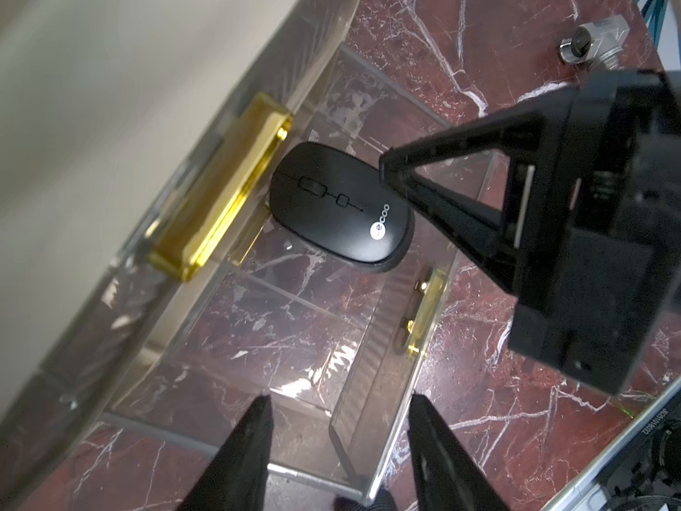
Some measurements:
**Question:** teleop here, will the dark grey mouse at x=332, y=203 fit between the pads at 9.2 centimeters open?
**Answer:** Yes.

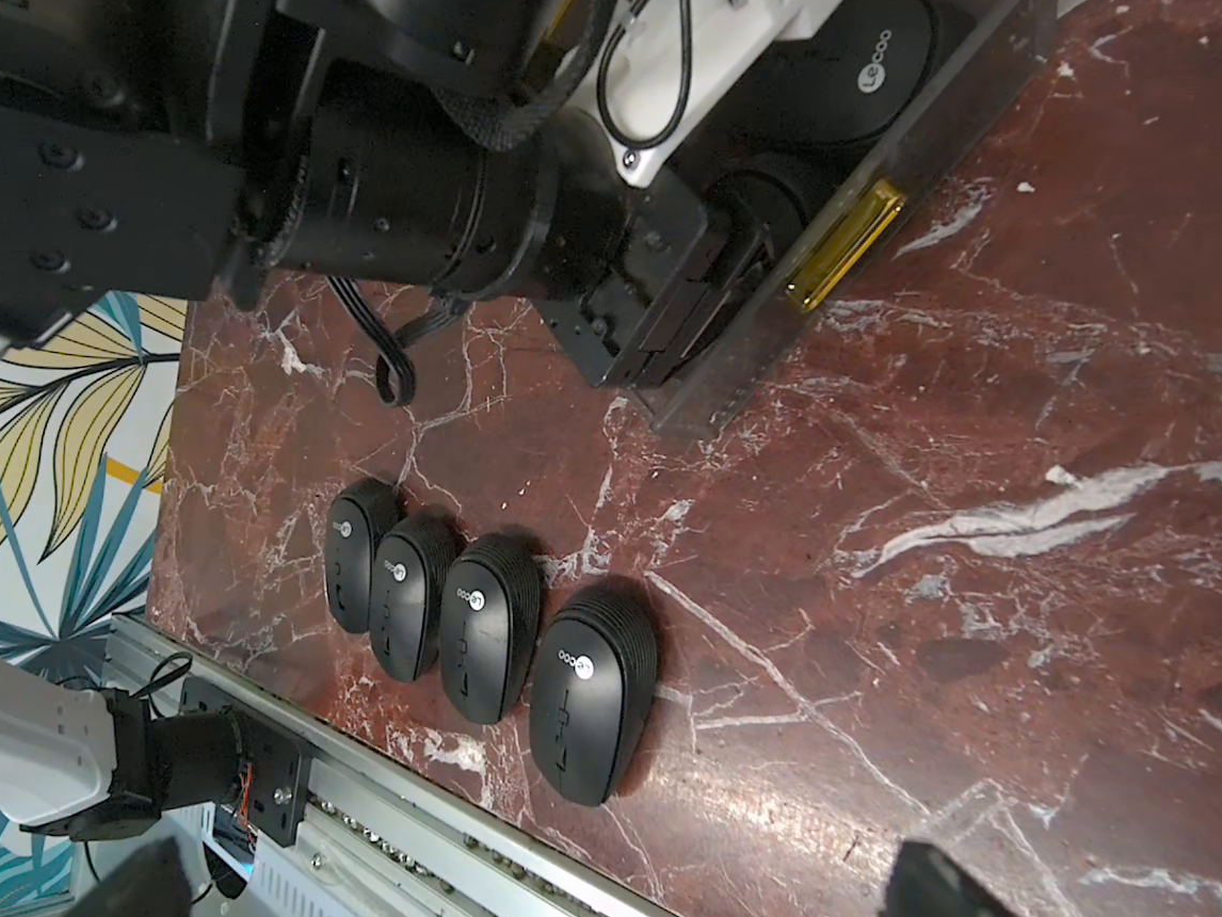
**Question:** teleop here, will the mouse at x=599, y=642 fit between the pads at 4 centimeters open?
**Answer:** No.

